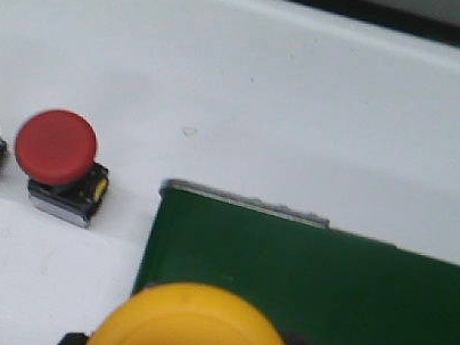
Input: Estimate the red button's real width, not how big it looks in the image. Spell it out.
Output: Four centimetres.
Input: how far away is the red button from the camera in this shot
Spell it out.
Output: Twenty-six centimetres.
